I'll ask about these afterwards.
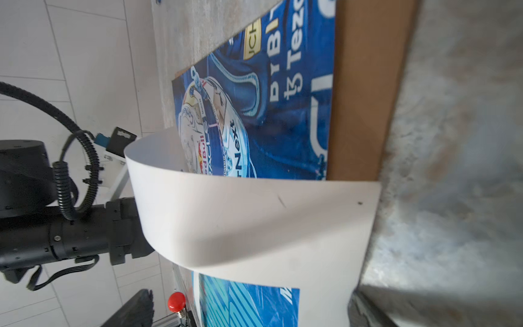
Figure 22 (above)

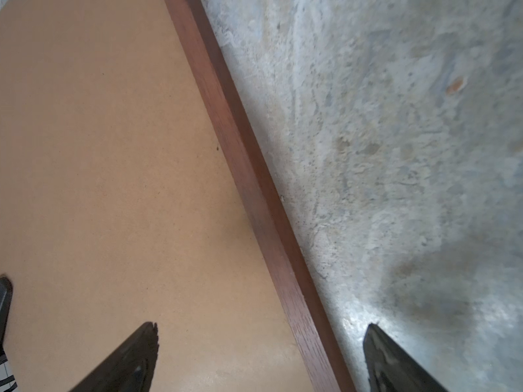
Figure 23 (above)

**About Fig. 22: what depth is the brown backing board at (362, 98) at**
The brown backing board at (362, 98) lies at roughly 0.080 metres from the camera.

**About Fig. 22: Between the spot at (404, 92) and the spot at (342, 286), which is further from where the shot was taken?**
From the camera's viewpoint, the farther of the spot at (342, 286) and the spot at (404, 92) is the spot at (342, 286).

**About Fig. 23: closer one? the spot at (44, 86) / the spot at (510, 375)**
Measured from the camera, the closer of the spot at (44, 86) and the spot at (510, 375) is the spot at (510, 375).

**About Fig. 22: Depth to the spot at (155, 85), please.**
In camera coordinates, the spot at (155, 85) has a depth of 0.501 metres.

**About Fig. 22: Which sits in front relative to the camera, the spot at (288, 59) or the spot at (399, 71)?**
Between the spot at (288, 59) and the spot at (399, 71), the one more in the foreground is the spot at (399, 71).

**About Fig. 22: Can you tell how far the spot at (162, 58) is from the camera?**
As far as I can tell, the spot at (162, 58) is 0.377 metres from the camera.

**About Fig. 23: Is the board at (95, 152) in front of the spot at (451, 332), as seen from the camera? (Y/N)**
N

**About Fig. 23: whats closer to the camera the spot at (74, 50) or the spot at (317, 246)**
Between the spot at (74, 50) and the spot at (317, 246), the one that comes first in depth is the spot at (317, 246).

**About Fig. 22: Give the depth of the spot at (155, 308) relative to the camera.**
The camera's distance to the spot at (155, 308) comes out to 0.664 metres.

